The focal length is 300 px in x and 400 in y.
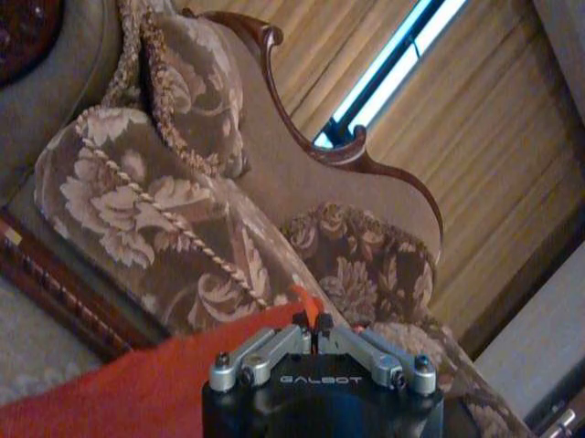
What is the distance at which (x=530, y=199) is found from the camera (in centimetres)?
246.4

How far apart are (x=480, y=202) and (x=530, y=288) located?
0.856 metres

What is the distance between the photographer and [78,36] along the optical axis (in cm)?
56.0

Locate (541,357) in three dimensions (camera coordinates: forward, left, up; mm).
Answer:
(2122, -1752, -737)

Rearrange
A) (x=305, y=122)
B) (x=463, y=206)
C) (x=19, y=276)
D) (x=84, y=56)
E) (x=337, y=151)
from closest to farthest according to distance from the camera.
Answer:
(x=84, y=56) < (x=19, y=276) < (x=337, y=151) < (x=305, y=122) < (x=463, y=206)

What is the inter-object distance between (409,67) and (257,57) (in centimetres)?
124.4

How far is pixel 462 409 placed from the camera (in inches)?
42.22

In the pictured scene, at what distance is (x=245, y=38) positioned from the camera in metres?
1.429

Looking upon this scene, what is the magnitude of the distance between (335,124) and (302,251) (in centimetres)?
114.4

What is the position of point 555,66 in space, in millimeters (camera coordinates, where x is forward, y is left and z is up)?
(2269, -1971, 888)

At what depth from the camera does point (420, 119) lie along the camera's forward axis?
2195mm

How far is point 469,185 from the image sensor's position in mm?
2371

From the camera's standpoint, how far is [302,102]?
6.497 ft

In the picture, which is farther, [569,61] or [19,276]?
[569,61]

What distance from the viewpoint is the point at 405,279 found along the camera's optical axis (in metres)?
1.497

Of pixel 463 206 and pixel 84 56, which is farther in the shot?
pixel 463 206

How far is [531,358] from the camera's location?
2166mm

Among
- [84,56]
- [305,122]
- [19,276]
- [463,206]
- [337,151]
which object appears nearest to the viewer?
[84,56]

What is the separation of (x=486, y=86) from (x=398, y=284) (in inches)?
60.69

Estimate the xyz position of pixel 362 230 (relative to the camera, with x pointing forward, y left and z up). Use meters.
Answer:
(1.412, -0.308, -0.033)

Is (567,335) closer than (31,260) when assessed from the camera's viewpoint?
No

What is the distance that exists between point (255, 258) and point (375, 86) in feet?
6.130

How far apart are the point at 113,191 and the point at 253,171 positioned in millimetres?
843
